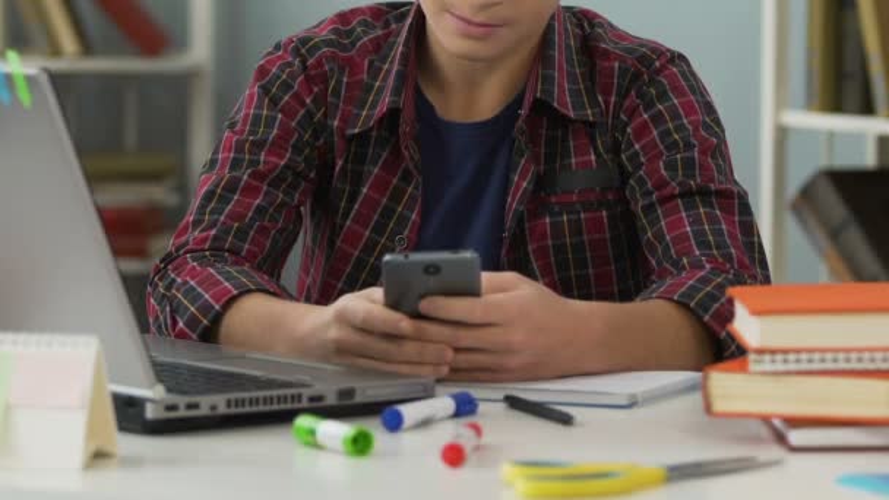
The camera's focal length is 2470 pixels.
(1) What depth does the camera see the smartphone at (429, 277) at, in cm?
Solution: 181.5 cm
